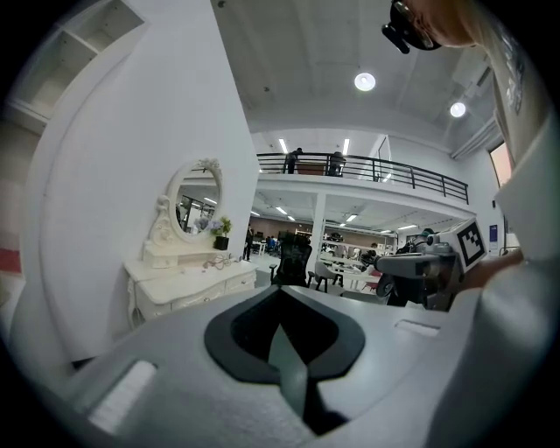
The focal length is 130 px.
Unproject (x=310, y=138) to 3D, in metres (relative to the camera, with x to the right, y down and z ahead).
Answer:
(1.281, -3.582, 5.095)

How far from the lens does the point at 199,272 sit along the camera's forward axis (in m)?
0.726

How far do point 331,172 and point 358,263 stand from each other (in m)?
2.856

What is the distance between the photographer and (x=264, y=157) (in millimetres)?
4588

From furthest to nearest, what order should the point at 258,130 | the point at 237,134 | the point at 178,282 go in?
1. the point at 258,130
2. the point at 237,134
3. the point at 178,282

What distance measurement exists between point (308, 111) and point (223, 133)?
4331 mm

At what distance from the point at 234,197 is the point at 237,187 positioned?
0.137m

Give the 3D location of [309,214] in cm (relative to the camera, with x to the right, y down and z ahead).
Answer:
(125.6, -28.9, 566.9)

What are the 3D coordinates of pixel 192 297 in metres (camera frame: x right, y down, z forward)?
(-0.419, 0.364, 0.506)

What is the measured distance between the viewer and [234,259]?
3.974 ft

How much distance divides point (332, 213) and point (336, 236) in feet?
5.978

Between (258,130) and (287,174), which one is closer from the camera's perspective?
(287,174)

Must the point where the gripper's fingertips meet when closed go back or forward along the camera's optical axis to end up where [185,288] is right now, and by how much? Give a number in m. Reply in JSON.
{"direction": "forward", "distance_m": 0.405}

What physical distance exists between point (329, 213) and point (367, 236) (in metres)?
1.720

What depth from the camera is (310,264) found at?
3.264m

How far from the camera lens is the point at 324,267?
215.1 centimetres

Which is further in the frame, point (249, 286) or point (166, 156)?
point (249, 286)

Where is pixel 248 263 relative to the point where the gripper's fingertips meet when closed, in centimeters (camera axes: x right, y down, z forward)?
(-33.0, 38.1, 118.3)

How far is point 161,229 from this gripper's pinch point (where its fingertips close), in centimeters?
97.7

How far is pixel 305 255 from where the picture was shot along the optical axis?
2224mm

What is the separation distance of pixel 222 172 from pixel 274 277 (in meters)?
1.687

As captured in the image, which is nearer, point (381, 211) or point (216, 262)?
point (216, 262)

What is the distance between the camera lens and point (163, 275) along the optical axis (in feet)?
1.782

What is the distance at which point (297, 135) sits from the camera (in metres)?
5.088

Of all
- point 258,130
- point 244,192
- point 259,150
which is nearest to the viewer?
point 244,192

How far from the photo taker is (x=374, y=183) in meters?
3.243

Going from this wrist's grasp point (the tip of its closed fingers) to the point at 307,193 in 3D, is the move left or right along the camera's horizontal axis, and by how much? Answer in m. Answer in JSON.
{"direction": "right", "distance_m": 0.818}
